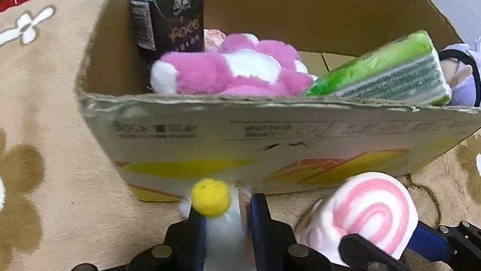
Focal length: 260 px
Input: To help a person at the camera spot the yellow pom-pom seen at column 211, row 191, should I tell them it's right or left of the green tissue pack seen at column 384, row 75?
Output: left
Input: If you packed items into a bag while scanning the picture left to right, would the green tissue pack seen at column 384, row 75 go in after the yellow pom-pom seen at column 211, row 191?
Output: yes
